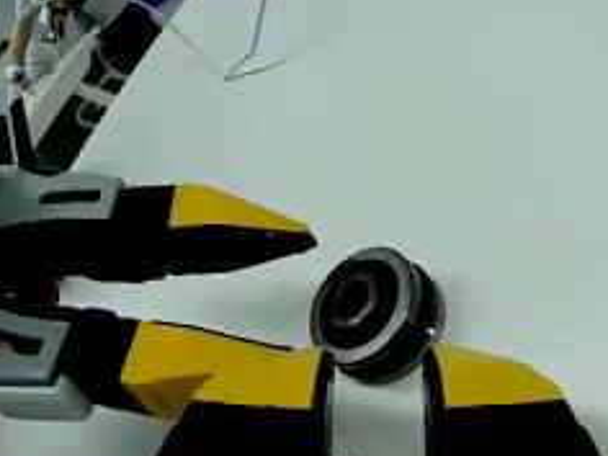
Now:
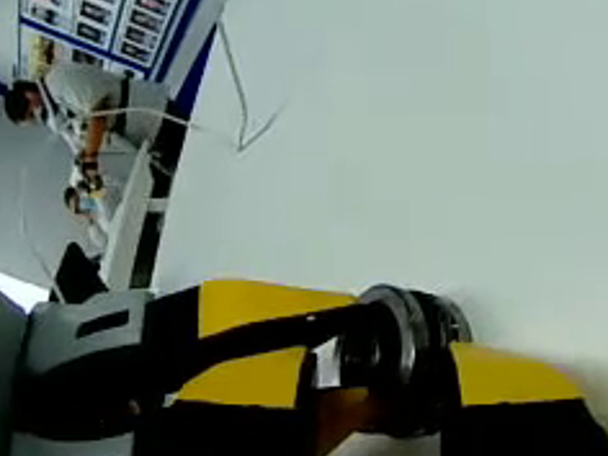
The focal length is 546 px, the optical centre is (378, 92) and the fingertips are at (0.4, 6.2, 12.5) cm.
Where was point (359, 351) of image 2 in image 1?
[350, 299]
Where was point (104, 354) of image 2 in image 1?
[66, 222]
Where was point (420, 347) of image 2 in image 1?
[410, 317]
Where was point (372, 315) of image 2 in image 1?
[372, 268]
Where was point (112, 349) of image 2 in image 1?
[76, 219]
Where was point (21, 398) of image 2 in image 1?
out of view
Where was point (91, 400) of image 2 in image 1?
[37, 267]
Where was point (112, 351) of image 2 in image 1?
[75, 221]
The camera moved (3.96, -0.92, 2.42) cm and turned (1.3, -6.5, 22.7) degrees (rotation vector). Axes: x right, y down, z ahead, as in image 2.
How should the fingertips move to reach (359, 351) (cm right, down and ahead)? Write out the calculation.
Same point in image 1: (350, 299)
Lens distortion: large, but it has little effect on this depth
Corrected for the turn = (350, 299) rotated by (-1.3, 6.5, -22.7) degrees = (497, 297)
Parallax in x = 497 - 359 = 138 px
Pixels from centre = 497 - 378 = 119 px
Depth = (focal length · move right - pixels from centre · move ahead) / parallax = (546 · 3.96 - 119 · 2.42) / 138 = (2162.16 - 287.98) / 138 = 1874.18 / 138 = 13.6 cm
Right of the camera ≈ -0.5 cm
Down from the camera ≈ 7.0 cm
From the fingertips = (right, down, depth) - fingertips = (-0.5, 7.0, 13.6) - (0.4, 6.2, 12.5) = (-0.9, 0.8, 1.1) cm
Is that point where the fingertips would close? maybe
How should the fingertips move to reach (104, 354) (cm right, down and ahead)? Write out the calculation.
Same point in image 1: (66, 222)
Lens distortion: too large to triangulate
Estimated depth ≈ 14.2 cm
Right of the camera ≈ -8.6 cm
Down from the camera ≈ 8.2 cm
From the fingertips = (right, down, depth) - fingertips = (-8.6, 8.2, 14.2) - (0.4, 6.2, 12.5) = (-9.0, 2.0, 1.7) cm
Is that point where the fingertips would close? no
